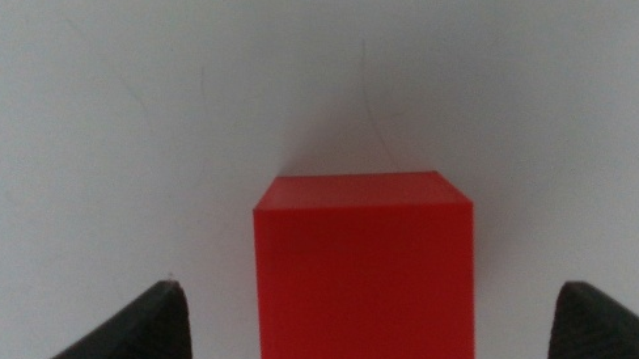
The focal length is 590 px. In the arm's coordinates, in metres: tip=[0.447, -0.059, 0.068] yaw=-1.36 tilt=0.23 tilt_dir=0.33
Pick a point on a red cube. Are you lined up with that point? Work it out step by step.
Red cube: pixel (365, 278)
Going straight down, the gripper lands at: (369, 299)
Error right in the image ≈ -0.001 m
Error up in the image ≈ 0.005 m
Image right, in the arm's axes = (cos(yaw), sin(yaw)) = (cos(-1.36), sin(-1.36)) = (0.209, -0.978)
Image up, in the arm's axes = (-sin(yaw), cos(yaw)) = (0.978, 0.209)
Move = error right × image right + error up × image up = -0.001 × (0.209, -0.978) + 0.005 × (0.978, 0.209) = (0.005, 0.002) m
Target = tip + move = (0.447, -0.059) + (0.005, 0.002) = (0.452, -0.057) m
Length of the move = √(0.005² + 0.002²) = 0.005 m
Lined up (within 0.02 m)? 0.005 < 0.02, so yes
